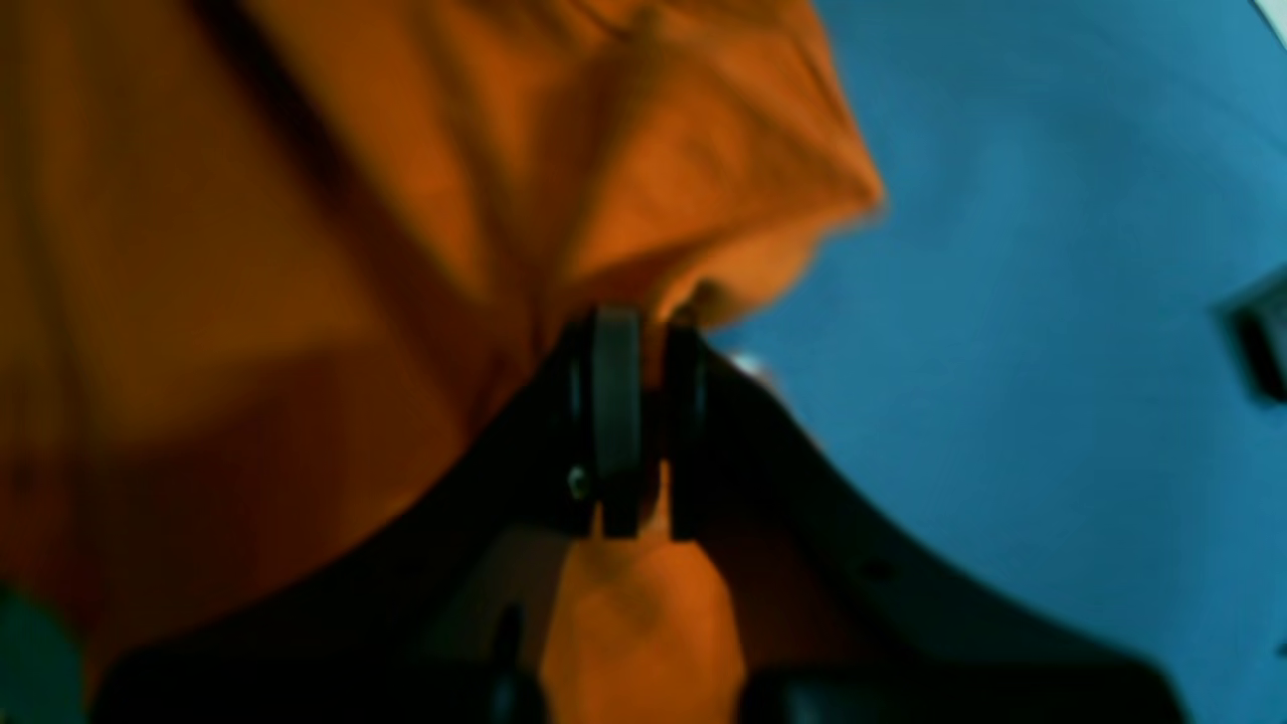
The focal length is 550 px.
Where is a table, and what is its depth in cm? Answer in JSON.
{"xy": [1056, 303], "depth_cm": 19.2}
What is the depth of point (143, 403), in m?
0.126
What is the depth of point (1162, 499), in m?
0.187
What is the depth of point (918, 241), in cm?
19.2
